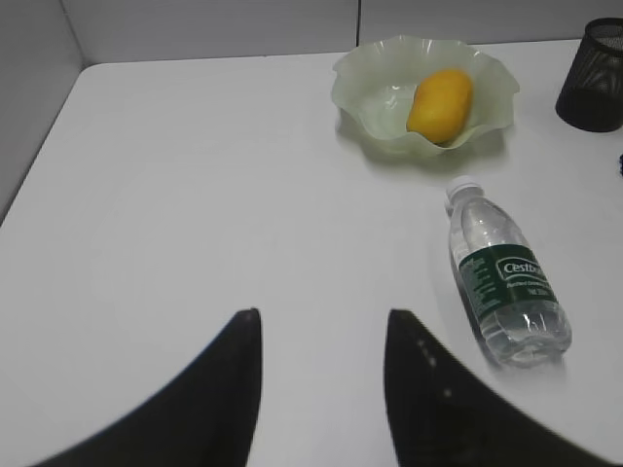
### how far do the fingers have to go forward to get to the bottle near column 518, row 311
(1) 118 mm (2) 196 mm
2

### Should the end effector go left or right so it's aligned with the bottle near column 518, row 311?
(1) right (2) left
1

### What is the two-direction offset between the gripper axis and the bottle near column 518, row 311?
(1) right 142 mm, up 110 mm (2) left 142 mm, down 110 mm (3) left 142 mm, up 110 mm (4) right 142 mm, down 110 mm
4

